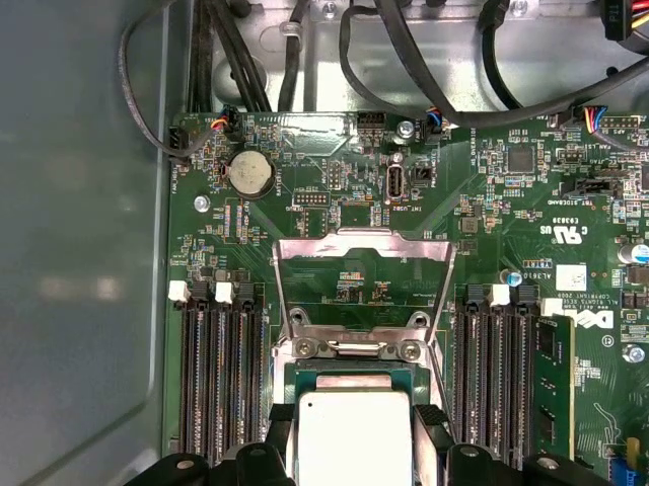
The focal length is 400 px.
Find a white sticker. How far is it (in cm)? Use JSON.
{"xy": [571, 275], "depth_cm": 17.7}
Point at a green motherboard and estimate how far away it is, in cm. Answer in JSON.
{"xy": [534, 203], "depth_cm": 17.9}
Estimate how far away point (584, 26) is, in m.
0.194
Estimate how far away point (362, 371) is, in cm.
15.1
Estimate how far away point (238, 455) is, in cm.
10.5
